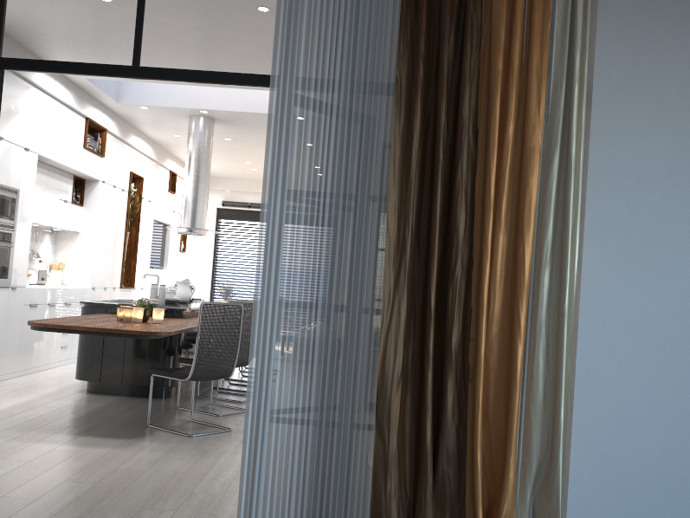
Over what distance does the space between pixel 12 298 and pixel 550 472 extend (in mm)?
6387

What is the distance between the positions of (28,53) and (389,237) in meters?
1.94

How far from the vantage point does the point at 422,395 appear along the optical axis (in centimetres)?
309

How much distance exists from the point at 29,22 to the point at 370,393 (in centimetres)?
233

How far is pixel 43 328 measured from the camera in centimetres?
540

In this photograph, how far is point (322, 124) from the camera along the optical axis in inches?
128

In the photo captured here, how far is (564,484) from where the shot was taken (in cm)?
330

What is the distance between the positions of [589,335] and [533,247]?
1.46 ft

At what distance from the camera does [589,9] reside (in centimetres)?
326

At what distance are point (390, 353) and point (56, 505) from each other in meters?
2.00

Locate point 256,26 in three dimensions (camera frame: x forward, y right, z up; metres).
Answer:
(3.56, -0.41, 1.08)

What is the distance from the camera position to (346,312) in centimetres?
323

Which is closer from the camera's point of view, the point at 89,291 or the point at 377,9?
the point at 377,9

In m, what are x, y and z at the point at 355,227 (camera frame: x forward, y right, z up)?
(3.26, 0.04, 0.13)

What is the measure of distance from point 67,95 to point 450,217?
6.88 meters

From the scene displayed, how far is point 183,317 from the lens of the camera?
7437 mm

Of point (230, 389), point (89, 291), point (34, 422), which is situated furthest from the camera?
point (89, 291)

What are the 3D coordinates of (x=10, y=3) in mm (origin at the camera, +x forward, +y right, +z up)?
(3585, -1570, 1202)

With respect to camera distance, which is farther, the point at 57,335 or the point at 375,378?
the point at 57,335

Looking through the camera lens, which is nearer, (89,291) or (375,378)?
(375,378)

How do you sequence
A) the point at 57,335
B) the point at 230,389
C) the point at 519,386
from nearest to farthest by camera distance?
the point at 519,386
the point at 230,389
the point at 57,335

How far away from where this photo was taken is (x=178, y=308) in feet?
24.0

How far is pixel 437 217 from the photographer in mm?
3118
